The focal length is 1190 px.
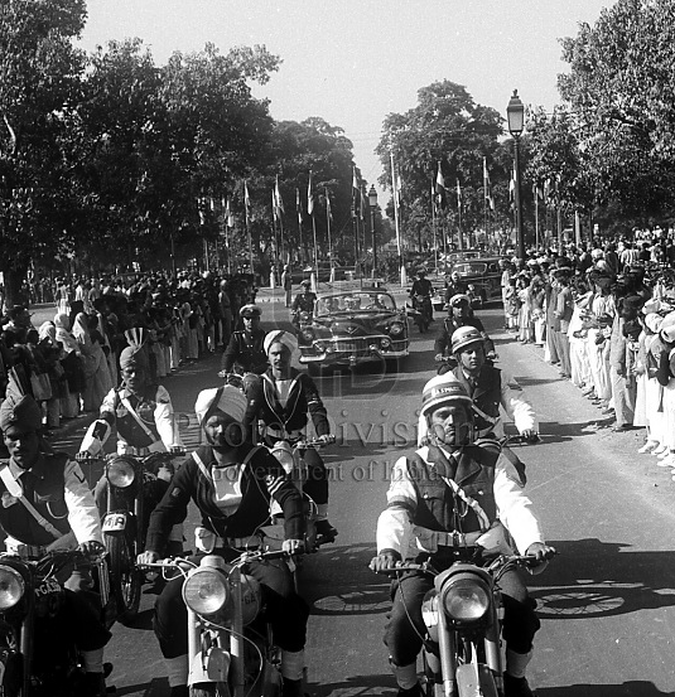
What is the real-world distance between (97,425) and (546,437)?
7698 millimetres

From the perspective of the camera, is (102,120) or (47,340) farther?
(102,120)

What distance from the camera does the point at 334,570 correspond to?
904 cm

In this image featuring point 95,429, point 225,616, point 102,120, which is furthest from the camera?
point 102,120

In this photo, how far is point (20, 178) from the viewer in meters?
23.3

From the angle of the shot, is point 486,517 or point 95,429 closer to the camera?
point 486,517

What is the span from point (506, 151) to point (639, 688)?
55.5 metres

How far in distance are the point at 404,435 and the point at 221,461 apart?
9.50 metres

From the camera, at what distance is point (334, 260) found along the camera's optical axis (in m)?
66.9

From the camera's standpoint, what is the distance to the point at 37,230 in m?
23.8

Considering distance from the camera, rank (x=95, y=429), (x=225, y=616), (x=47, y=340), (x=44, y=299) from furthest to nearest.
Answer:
(x=44, y=299)
(x=47, y=340)
(x=95, y=429)
(x=225, y=616)

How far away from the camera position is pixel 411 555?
566 centimetres

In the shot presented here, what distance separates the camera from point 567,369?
21.4m

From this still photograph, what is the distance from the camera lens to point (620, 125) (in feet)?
76.8

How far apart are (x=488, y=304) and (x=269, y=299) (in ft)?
42.8

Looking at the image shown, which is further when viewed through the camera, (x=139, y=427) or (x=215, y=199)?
(x=215, y=199)

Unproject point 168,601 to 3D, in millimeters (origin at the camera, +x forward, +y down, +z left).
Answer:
(5600, 1206, 804)

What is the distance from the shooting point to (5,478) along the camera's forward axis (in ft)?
20.3

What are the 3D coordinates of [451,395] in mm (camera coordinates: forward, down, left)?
(5992, 236, -573)

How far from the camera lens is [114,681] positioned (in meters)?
6.84

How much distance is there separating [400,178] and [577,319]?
3434cm

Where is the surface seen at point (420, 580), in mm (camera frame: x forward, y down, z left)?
(5475, 1076, -386)

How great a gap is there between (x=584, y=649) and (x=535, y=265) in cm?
2294
